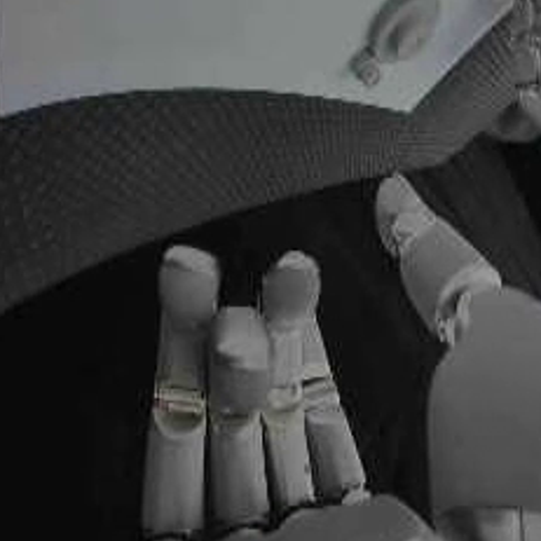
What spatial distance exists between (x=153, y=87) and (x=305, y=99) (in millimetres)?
130

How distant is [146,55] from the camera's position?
143 millimetres

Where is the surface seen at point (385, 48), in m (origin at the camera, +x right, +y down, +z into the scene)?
(0.077, -0.138, 0.207)

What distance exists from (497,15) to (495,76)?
18.5 cm

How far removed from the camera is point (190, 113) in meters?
0.199

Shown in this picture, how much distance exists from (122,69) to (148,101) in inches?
1.24

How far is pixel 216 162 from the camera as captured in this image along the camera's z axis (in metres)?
0.258

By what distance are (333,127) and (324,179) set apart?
97 mm

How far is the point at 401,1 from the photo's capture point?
0.177 metres

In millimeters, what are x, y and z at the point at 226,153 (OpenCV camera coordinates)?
(-38, -75, 255)

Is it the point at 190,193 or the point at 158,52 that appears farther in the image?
the point at 190,193

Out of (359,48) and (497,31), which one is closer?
(359,48)

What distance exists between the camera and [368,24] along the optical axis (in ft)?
0.642

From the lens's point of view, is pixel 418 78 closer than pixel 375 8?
No

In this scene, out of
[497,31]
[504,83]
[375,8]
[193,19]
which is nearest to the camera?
[193,19]

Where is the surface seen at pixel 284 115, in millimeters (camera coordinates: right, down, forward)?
(8, -102, 254)

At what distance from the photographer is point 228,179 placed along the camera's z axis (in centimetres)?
28.8

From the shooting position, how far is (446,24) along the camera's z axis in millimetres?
224

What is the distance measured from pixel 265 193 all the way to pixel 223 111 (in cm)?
13.9

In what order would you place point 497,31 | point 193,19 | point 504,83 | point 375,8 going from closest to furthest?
1. point 193,19
2. point 375,8
3. point 497,31
4. point 504,83

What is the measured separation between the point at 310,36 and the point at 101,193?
156mm

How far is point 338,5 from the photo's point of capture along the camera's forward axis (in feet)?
0.561

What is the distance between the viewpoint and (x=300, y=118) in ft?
0.879
